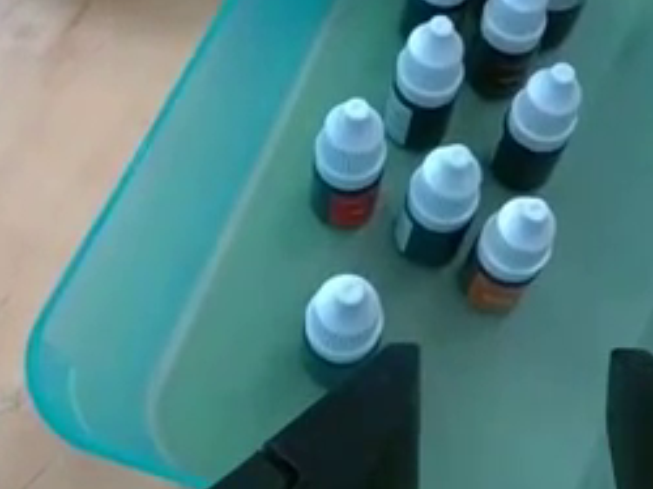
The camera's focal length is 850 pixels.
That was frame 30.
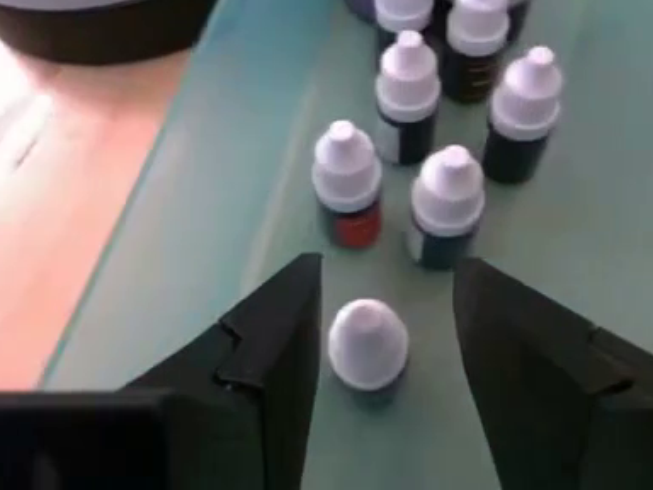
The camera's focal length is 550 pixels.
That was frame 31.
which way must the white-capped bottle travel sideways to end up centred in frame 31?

left

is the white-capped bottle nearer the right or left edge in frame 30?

right

